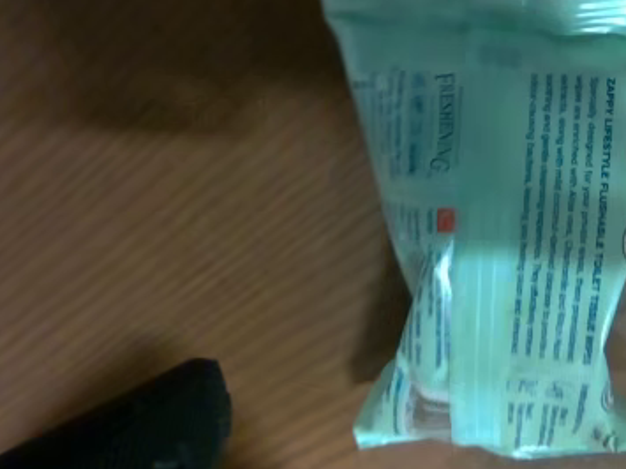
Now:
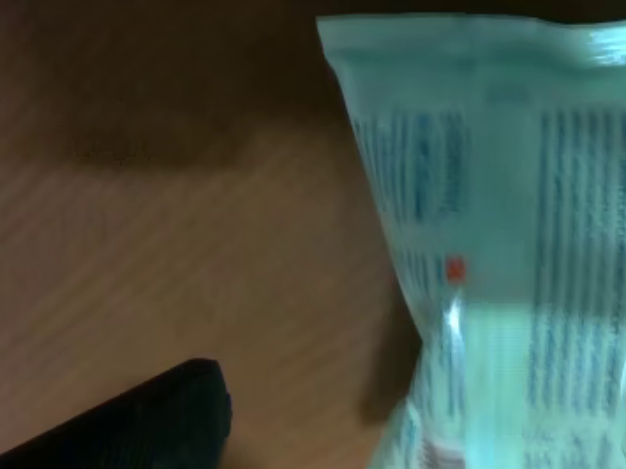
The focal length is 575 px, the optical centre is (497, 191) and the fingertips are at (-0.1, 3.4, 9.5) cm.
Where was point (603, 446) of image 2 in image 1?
[583, 399]
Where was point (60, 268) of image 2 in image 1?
[64, 220]
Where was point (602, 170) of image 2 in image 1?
[586, 130]
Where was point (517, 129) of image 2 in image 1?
[507, 90]
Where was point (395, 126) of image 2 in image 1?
[392, 84]
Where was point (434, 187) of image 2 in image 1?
[428, 142]
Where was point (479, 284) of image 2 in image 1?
[468, 235]
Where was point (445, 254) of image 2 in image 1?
[436, 207]
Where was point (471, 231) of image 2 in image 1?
[462, 185]
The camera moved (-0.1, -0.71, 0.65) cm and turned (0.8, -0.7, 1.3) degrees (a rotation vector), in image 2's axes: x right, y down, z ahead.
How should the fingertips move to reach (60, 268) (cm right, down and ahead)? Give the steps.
In image 1: (64, 220)
Lens distortion: small
Without the rotation = (64, 220) rotated by (-0.8, 0.7, -1.3) degrees = (75, 237)
Shift in y = 237 − 268 = -31 px
Pixels from centre = 237 − 191 = 46 px
Depth = (focal length × move down − pixels from centre × move ahead) ÷ shift = (575 × (-0.71) − 46 × 0.65) ÷ (-31) = (-408.25 − 29.9) ÷ (-31) = -438.15 ÷ (-31) = 14.1 cm
Right of the camera ≈ -10.9 cm
Down from the camera ≈ 1.9 cm
From the fingertips = (right, down, depth) − fingertips = (-10.9, 1.9, 14.1) − (-0.1, 3.4, 9.5) = (-10.8, -1.5, 4.6) cm
Between the fingers? no
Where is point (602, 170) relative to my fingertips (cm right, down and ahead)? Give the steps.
In image 1: (586, 130)
Lens distortion: small
Without the rotation = (586, 130) rotated by (-0.8, 0.7, -1.3) degrees = (592, 136)
Shift in y = 136 − 170 = -34 px
Pixels from centre = 136 − 191 = -55 px
Depth = (focal length × move down − pixels from centre × move ahead) ÷ shift = (575 × (-0.71) − (-55) × 0.65) ÷ (-34) = (-408.25 − (-35.75)) ÷ (-34) = -372.5 ÷ (-34) = 11.0 cm
Right of the camera = (x − centre x) × depth ÷ focal length = (602 − 497) × 11.0 ÷ 575 = 2.0 cm
Down from the camera = (y − centre y) × depth ÷ focal length = (170 − 191) × 11.0 ÷ 575 = -0.4 cm
From the fingertips = (right, down, depth) − fingertips = (2.0, -0.4, 11.0) − (-0.1, 3.4, 9.5) = (2.1, -3.8, 1.5) cm
Between the fingers? no
